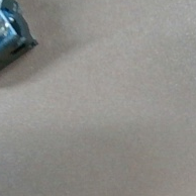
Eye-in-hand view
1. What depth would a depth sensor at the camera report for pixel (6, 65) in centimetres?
14.8 cm.
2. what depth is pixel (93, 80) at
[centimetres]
15.1 cm.
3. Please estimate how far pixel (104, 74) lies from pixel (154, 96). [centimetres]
2.1 cm.
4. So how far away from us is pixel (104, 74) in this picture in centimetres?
15.0 cm.
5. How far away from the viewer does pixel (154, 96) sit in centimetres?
14.8 cm.
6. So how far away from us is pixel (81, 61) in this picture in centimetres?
15.1 cm.
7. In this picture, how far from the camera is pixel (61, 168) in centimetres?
15.3 cm.
